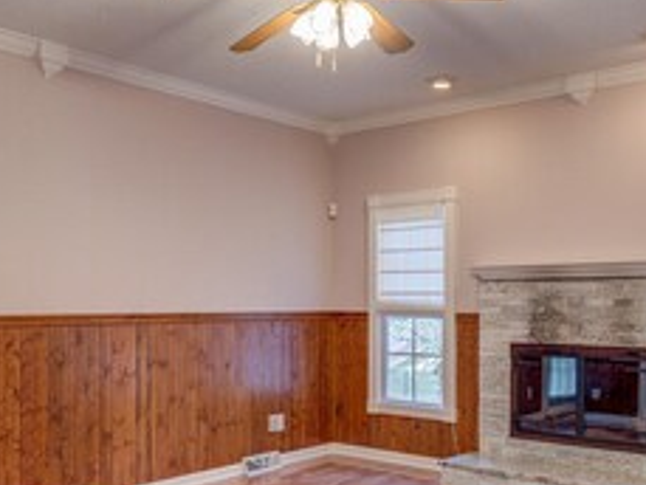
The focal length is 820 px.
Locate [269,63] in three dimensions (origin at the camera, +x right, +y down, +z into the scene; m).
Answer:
(-0.34, -1.08, 5.12)

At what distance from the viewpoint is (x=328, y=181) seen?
682 cm

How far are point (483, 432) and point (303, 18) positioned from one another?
3.44 meters

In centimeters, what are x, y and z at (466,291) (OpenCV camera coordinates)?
(103, 37, 602)

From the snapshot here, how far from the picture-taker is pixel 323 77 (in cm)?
545

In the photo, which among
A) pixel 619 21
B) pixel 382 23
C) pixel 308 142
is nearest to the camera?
pixel 382 23

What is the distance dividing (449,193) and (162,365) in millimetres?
2421

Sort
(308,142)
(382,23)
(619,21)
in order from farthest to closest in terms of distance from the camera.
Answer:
(308,142) → (619,21) → (382,23)

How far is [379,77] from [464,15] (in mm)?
1200

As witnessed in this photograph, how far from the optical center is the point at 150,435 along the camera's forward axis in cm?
520

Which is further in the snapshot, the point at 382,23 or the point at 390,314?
the point at 390,314

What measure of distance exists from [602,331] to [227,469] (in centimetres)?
267

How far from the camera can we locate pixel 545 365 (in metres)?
5.53

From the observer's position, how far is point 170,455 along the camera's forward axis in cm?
531

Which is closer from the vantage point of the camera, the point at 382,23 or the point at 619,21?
the point at 382,23

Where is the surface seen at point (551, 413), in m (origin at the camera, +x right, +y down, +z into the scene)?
(1.51, 1.15, 5.50)

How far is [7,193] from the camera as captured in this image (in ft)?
14.8

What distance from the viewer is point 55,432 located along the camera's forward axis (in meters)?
4.63

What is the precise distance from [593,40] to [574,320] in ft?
5.72

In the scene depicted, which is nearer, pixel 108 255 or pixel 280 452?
pixel 108 255

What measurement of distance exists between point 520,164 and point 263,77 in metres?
1.85

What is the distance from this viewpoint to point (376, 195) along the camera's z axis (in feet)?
21.5

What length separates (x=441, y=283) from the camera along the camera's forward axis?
20.2 feet
